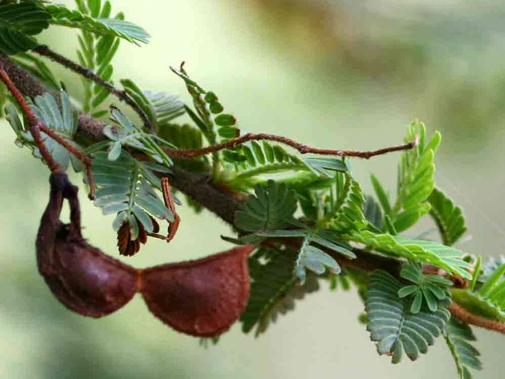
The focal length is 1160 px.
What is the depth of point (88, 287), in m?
0.135
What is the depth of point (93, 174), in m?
0.142
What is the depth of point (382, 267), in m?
0.153
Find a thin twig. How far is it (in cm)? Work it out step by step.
Location: (289, 142)
Edges: (166, 149), (414, 146)
Apparent size = √((414 − 166)² + (149 − 146)²) = 248 px
True size ≈ 3.0 cm
Depth = focal length × true size ÷ apparent size = 1160 × 3.0 ÷ 248 = 14.0 cm
